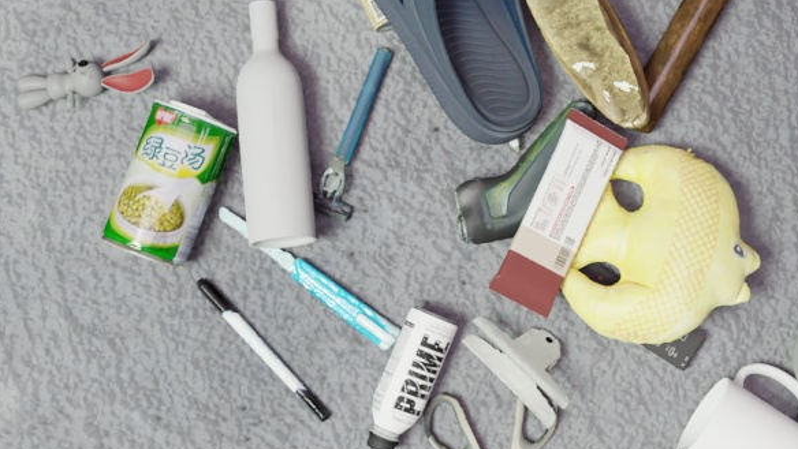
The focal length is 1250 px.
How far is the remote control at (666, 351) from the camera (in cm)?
102.1
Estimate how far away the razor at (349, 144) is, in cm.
101.4
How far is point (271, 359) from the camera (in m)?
0.999
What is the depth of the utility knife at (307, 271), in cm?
100.7
